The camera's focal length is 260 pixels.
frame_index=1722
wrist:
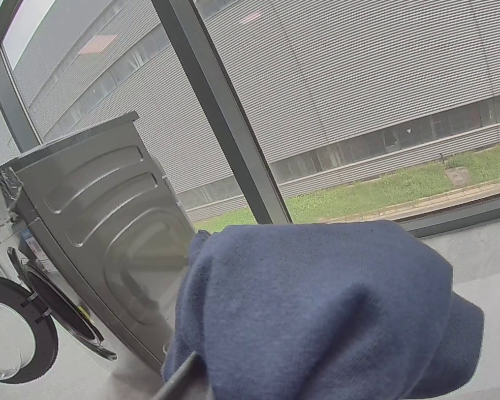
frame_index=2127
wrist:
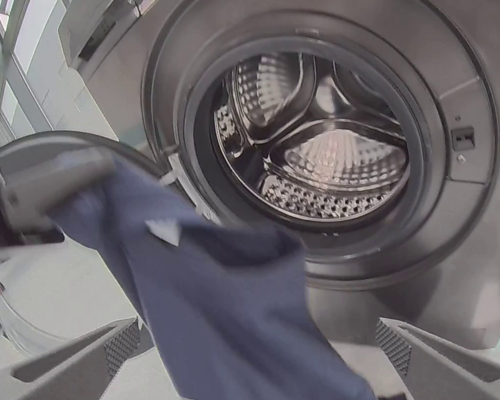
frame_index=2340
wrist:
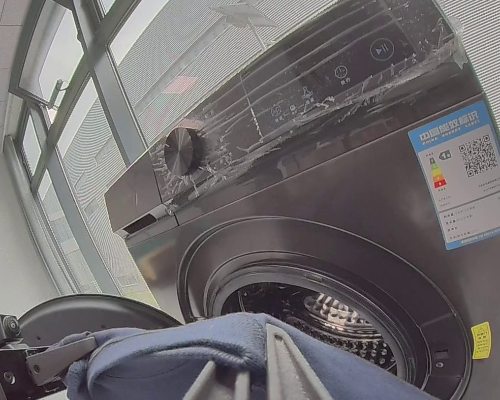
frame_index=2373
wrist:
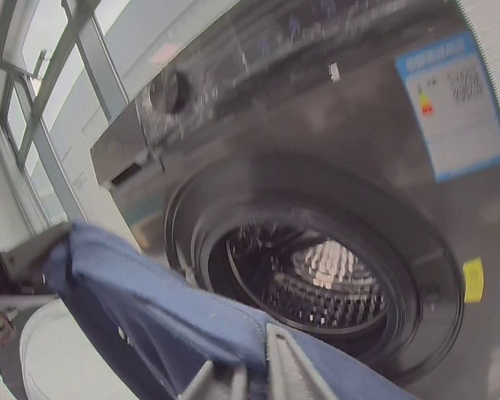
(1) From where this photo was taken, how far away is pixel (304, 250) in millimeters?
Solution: Depth: 671 millimeters.
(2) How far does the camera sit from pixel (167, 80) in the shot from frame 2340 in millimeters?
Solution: I'd estimate 1290 millimeters.
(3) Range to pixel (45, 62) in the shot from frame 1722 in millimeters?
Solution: Close to 1154 millimeters.
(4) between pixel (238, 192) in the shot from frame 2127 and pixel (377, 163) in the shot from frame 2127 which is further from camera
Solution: I think pixel (377, 163) in the shot from frame 2127.
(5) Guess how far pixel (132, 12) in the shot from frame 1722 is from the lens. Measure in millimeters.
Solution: Looks like 876 millimeters.
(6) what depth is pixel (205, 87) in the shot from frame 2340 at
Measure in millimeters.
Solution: Roughly 1177 millimeters from the viewpoint.
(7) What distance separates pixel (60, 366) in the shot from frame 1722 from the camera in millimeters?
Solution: The camera is 1044 millimeters from pixel (60, 366) in the shot from frame 1722.
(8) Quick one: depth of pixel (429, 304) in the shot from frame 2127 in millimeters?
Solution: Close to 331 millimeters.
